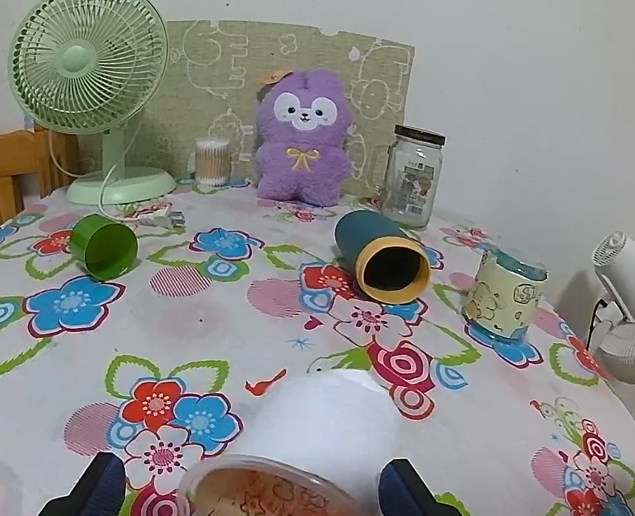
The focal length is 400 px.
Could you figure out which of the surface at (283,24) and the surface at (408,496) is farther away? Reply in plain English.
The more distant is the surface at (283,24).
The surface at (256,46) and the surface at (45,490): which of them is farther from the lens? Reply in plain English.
The surface at (256,46) lies farther out.
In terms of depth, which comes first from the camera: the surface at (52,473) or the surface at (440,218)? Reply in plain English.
Pretty sure it's the surface at (52,473).
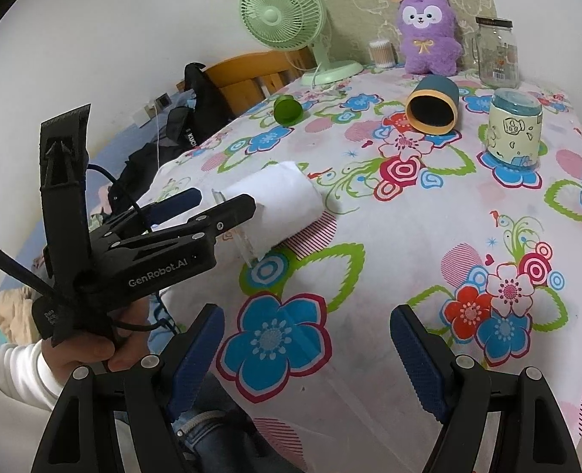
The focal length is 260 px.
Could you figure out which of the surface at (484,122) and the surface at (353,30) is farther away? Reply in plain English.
The more distant is the surface at (353,30).
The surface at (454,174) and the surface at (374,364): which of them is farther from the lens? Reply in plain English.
The surface at (454,174) lies farther out.
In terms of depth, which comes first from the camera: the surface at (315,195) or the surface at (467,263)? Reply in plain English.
Pretty sure it's the surface at (467,263).
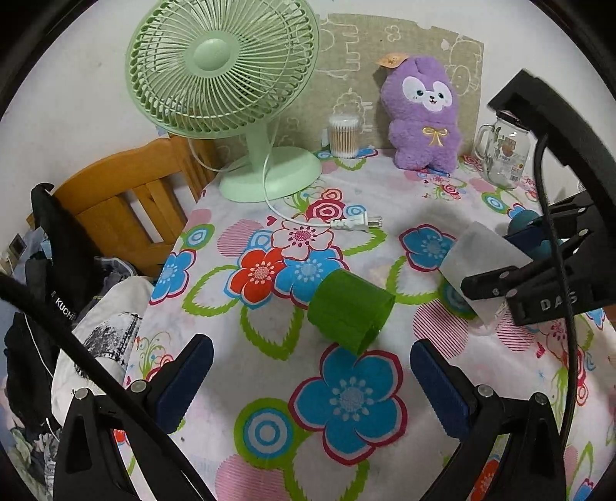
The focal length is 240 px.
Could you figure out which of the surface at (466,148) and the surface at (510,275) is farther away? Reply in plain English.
The more distant is the surface at (466,148).
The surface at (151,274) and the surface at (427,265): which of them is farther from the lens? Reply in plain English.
The surface at (151,274) lies farther out.
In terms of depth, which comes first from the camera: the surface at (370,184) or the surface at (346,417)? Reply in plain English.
Pretty sure it's the surface at (346,417).
